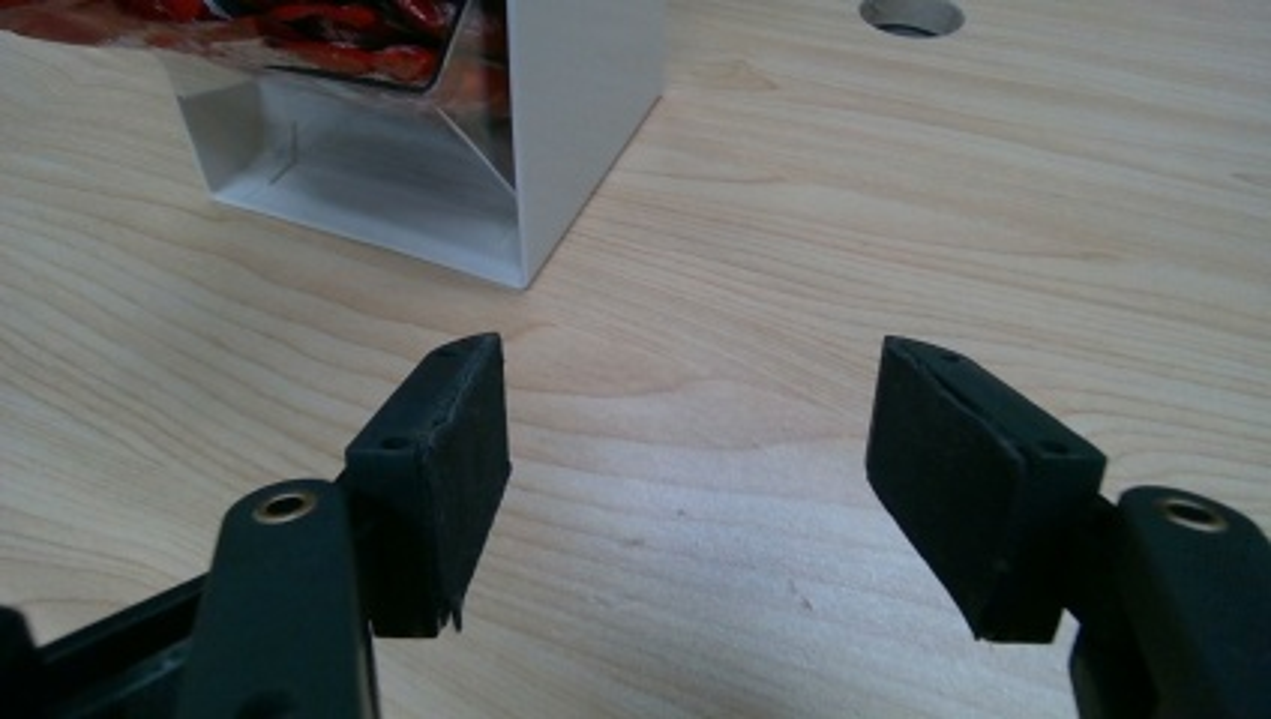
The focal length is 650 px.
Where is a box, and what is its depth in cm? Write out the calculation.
Pixel: (325, 154)
Edge pixels: (193, 143), (625, 143)
Size in the image = 625 − 193 = 432 px
Actual size ≈ 15.7 cm
Depth = focal length × actual size / size in the image = 650 × 15.7 / 432 = 23.6 cm
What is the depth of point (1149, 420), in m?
0.177
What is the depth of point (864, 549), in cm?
15.8
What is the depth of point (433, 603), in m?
0.074
